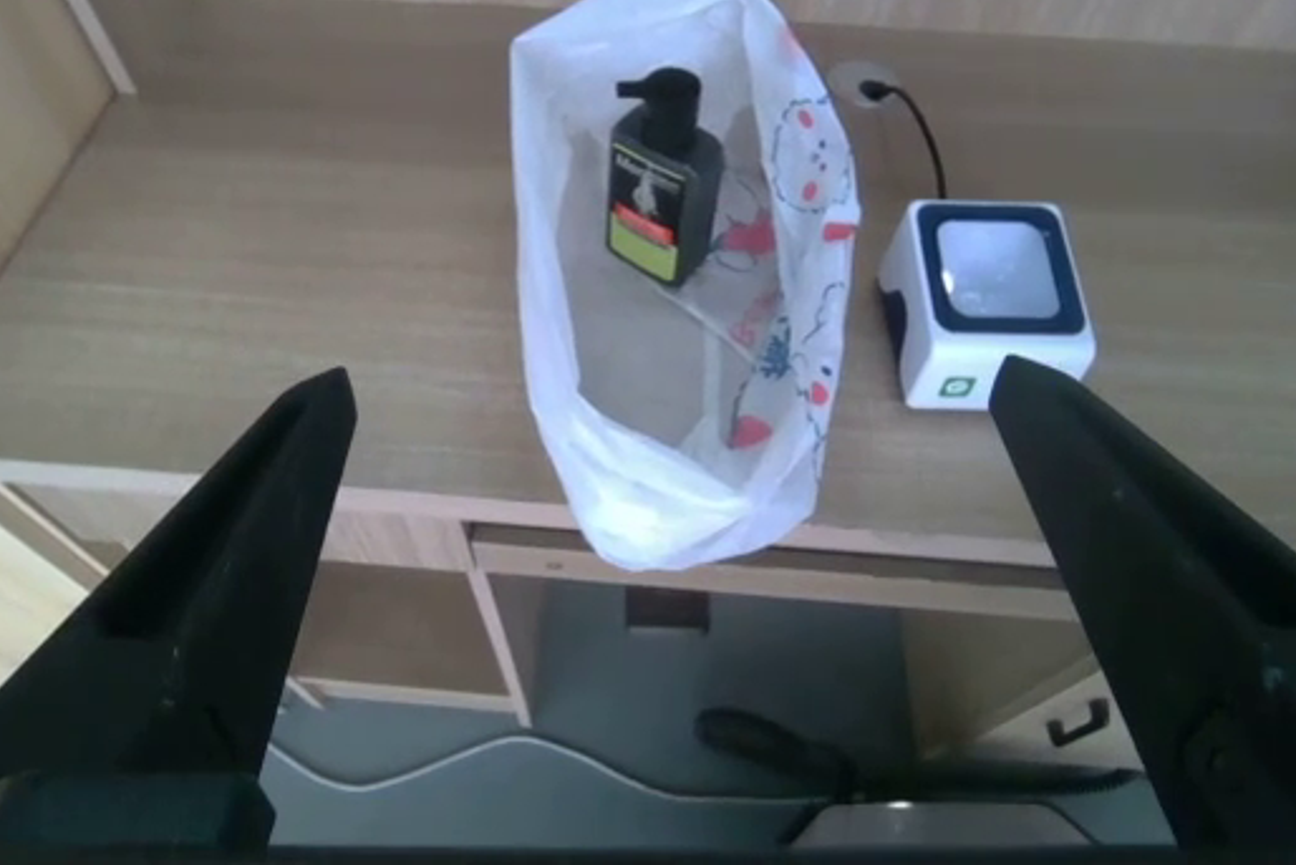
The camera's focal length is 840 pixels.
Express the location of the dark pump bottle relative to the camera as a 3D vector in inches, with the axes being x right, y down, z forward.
(1.6, -5.7, 17.5)
